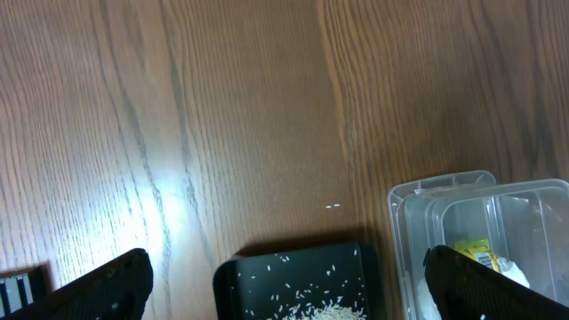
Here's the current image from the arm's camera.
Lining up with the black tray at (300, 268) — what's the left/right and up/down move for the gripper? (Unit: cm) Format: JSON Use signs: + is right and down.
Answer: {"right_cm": 1.8, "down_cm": 20.6}
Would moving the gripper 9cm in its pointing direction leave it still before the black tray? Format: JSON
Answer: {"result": true}
